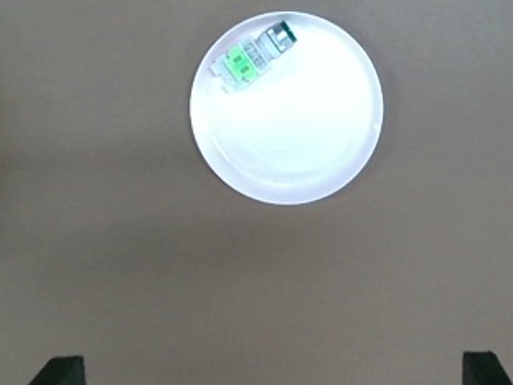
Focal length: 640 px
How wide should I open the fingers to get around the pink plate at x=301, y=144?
I'd estimate 18.5 centimetres.
